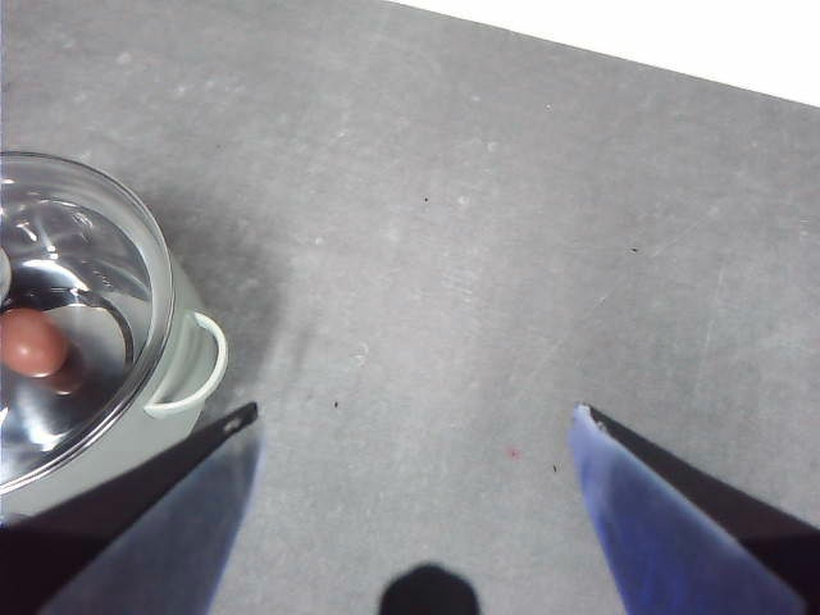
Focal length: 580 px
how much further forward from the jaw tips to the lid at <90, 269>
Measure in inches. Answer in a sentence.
Along the gripper's pointing direction, the lid at <90, 269> lies ahead of the fingertips by 13.0 in.

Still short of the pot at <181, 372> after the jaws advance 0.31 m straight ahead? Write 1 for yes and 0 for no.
0

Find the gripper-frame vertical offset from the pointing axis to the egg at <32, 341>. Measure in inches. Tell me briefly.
Go 3.8 in down.

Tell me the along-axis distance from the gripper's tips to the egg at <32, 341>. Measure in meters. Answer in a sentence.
The axial distance from the jaws to the egg at <32, 341> is 0.251 m.

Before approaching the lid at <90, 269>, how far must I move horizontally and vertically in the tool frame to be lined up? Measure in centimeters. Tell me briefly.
Shift 26.4 cm to the left and 7.0 cm down.

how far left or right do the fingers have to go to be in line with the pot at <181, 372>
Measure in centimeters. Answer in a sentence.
The lateral move that lines the hand up with the pot at <181, 372> is 15.8 cm to the left.

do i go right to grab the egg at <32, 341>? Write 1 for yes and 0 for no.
0

